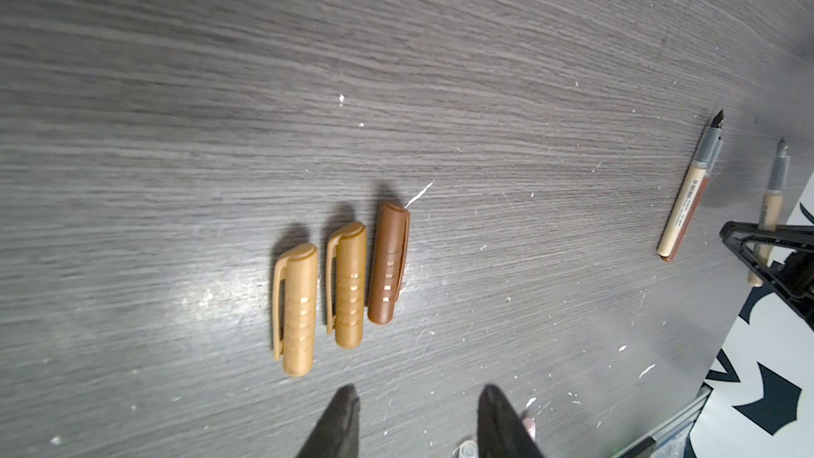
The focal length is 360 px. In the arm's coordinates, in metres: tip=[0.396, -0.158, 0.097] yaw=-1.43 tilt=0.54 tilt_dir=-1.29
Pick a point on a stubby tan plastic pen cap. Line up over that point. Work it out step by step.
Stubby tan plastic pen cap: at (294, 284)
Where the gripper would land: (322, 270)
Offset right in the picture: about -0.013 m
Offset up in the picture: about 0.001 m
Picture right, in the arm's axes = (cos(yaw), sin(yaw)) = (cos(-1.43), sin(-1.43)) = (0.140, -0.990)
Picture up, in the arm's axes = (-sin(yaw), cos(yaw)) = (0.990, 0.140)
Move = offset right * picture right + offset up * picture up = -0.013 * (0.140, -0.990) + 0.001 * (0.990, 0.140) = (-0.001, 0.013) m
New position = tip + move = (0.396, -0.158) + (-0.001, 0.013) = (0.395, -0.145) m
Length of the move = sqrt((-0.001)^2 + 0.013^2) = 0.013 m
Lined up already (within 0.02 m)? 0.013 < 0.02, so yes
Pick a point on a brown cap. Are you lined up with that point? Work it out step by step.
Brown cap: at (347, 242)
Where the gripper would land: (322, 270)
Offset right in the picture: about 0.010 m
Offset up in the picture: about 0.013 m
Picture right, in the arm's axes = (cos(yaw), sin(yaw)) = (cos(-1.43), sin(-1.43)) = (0.140, -0.990)
Picture up, in the arm's axes = (-sin(yaw), cos(yaw)) = (0.990, 0.140)
Move = offset right * picture right + offset up * picture up = 0.010 * (0.140, -0.990) + 0.013 * (0.990, 0.140) = (0.014, -0.008) m
New position = tip + move = (0.396, -0.158) + (0.014, -0.008) = (0.410, -0.166) m
Length of the move = sqrt(0.014^2 + (-0.008)^2) = 0.016 m
Lined up (within 0.02 m)? 0.016 < 0.02, so yes
